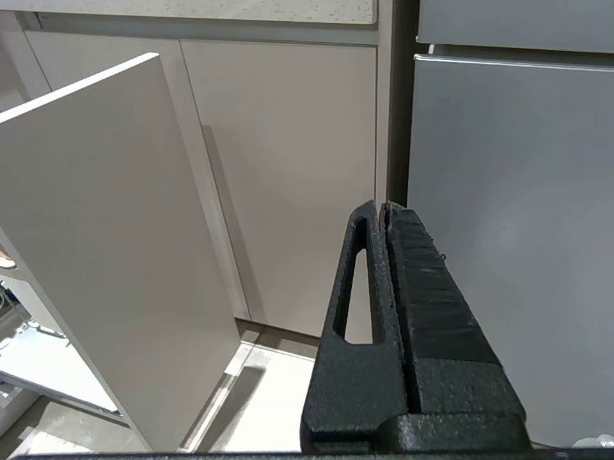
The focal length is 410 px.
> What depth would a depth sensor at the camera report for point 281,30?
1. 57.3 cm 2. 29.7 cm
1
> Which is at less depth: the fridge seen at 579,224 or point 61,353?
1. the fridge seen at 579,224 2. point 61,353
1
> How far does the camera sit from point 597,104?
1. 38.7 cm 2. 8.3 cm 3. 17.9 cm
1
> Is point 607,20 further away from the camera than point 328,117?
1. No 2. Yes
1
